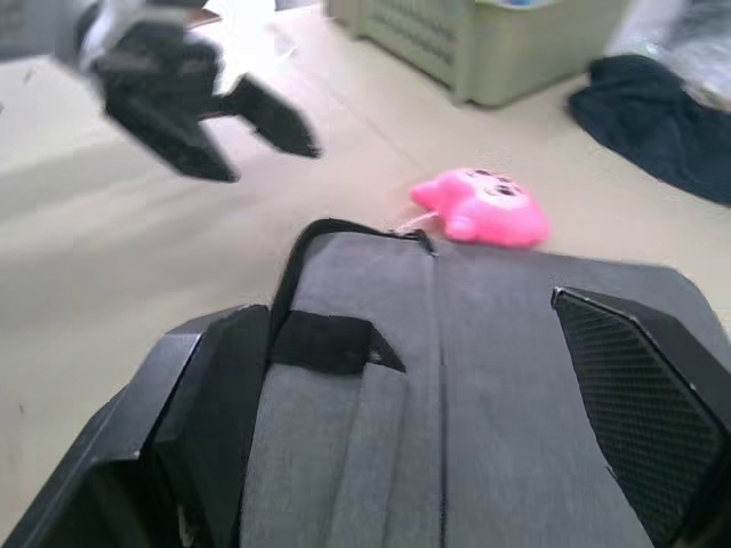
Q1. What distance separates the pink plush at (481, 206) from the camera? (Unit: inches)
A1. 13.4 inches

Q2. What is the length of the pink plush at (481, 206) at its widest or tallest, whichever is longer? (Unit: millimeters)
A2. 105 millimeters

